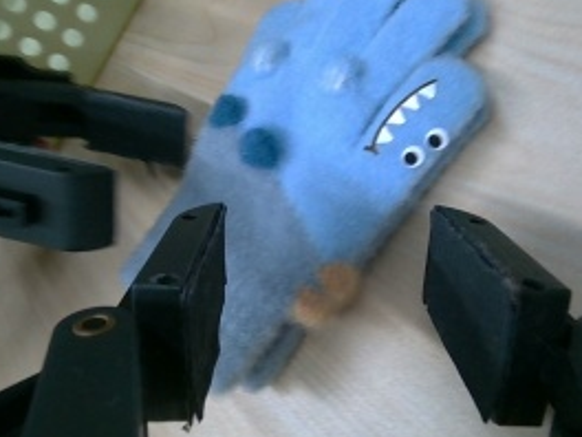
- Taking 20 cm as the threshold, is the cuff at pixel (276,239) beyond it from the camera?
- No.
- distance camera the top glove at pixel (364,107)
- 12.1 cm.
- From where this photo was taken, how far away is the surface at (256,371)?
- 13.2 cm.
- how far away is the surface at (340,356) from the camera in this shot
- 13.5 cm.
- Does the surface at (278,378) lie beyond 8 cm of the camera?
- Yes.
- distance camera the surface at (188,391)
- 7.2 cm.
- How far away does the surface at (146,51) sit from the point where this was shot?
- 24.3 cm.
